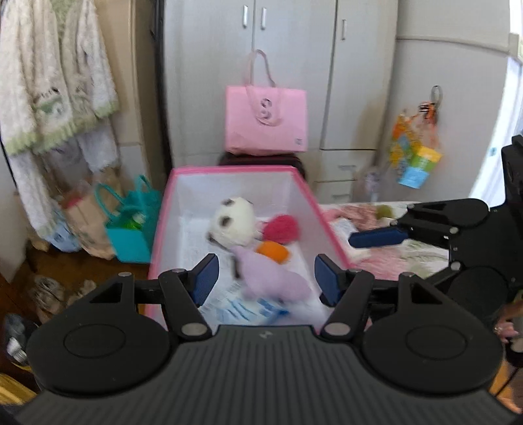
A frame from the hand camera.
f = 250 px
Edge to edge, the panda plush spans 7.1 cm.
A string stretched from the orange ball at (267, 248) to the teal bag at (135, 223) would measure 81.9 cm.
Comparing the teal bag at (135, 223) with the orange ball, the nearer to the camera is the orange ball.
